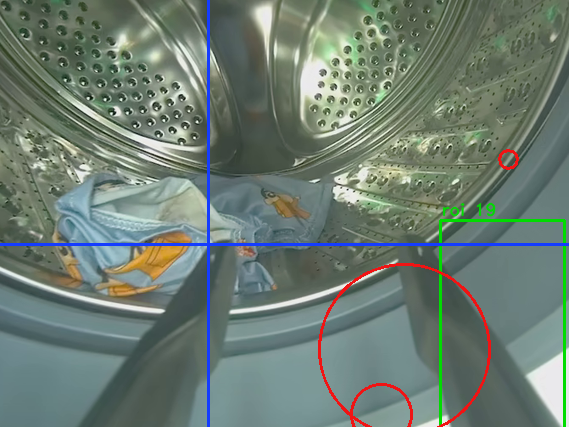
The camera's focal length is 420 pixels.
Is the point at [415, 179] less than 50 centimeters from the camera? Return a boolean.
True
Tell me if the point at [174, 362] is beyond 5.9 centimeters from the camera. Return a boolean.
True
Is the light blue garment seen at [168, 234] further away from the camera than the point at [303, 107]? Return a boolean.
False
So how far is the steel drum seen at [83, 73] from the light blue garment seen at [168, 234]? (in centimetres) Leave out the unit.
25.7
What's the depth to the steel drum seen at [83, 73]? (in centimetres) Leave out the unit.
41.7
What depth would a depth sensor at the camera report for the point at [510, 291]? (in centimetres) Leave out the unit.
16.3
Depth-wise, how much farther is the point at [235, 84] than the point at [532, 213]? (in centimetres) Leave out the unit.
27.0
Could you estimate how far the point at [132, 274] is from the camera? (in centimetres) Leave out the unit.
24.5
